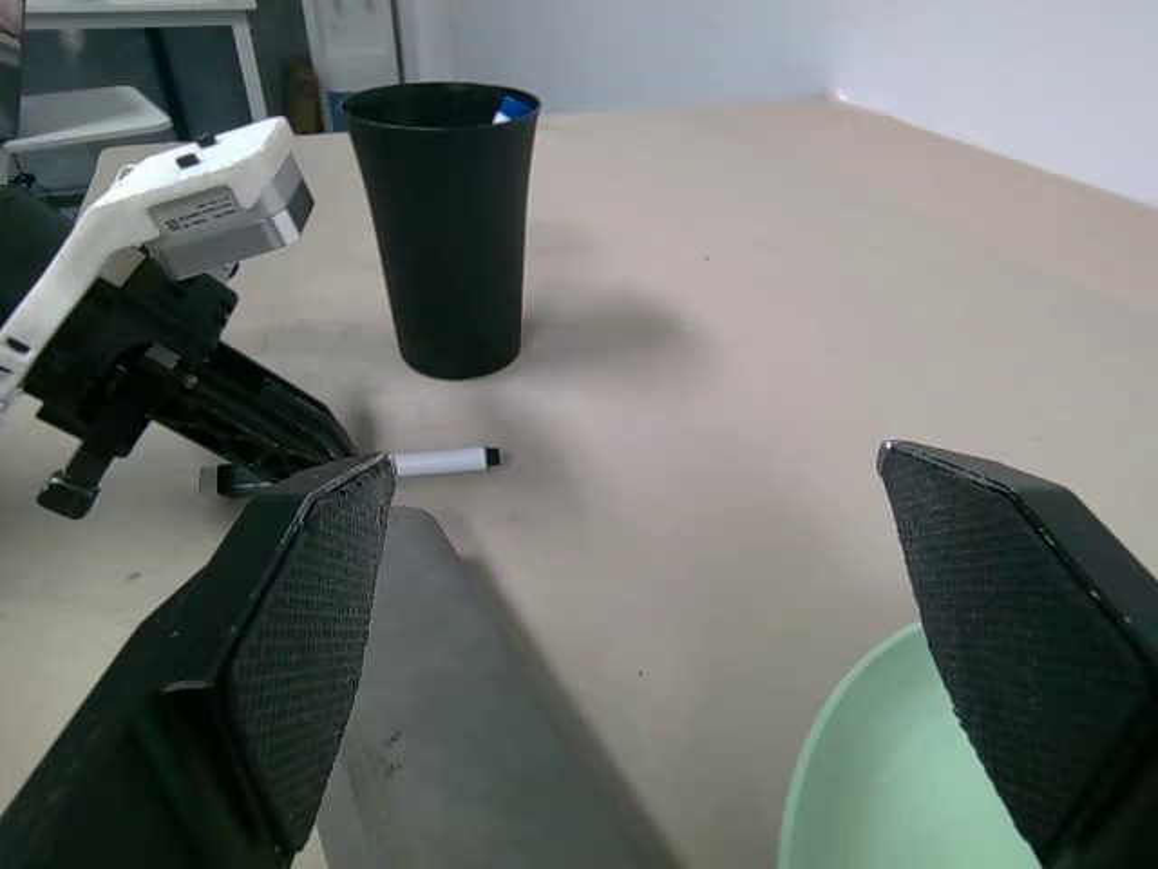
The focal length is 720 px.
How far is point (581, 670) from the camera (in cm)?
20.8
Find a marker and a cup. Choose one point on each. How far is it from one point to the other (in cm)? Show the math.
Marker: at (436, 462), depth ≈ 27.7 cm
Cup: at (444, 227), depth ≈ 28.5 cm
Gap across the image ≈ 9.4 cm
Depth gap = 28.5 - 27.7 = 0.8 cm
Total distance = √(gap across the image² + depth gap²) = √(9.4² + 0.8²) = 9.4 cm
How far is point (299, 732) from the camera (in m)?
0.068
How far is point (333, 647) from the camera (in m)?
0.078
